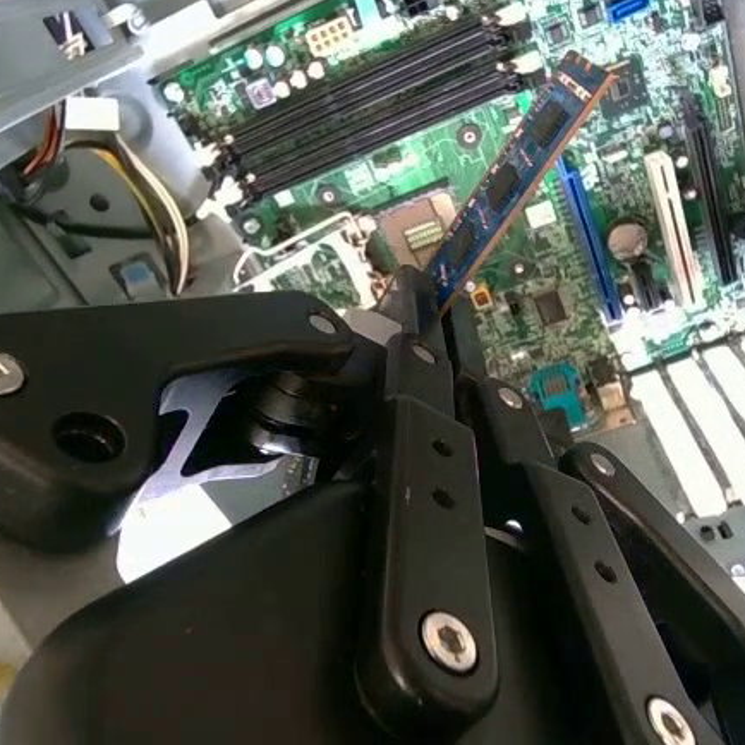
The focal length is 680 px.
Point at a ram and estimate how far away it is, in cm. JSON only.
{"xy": [520, 179], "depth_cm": 14.2}
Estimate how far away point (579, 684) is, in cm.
6.9
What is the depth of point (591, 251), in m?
0.344
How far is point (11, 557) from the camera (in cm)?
6.5
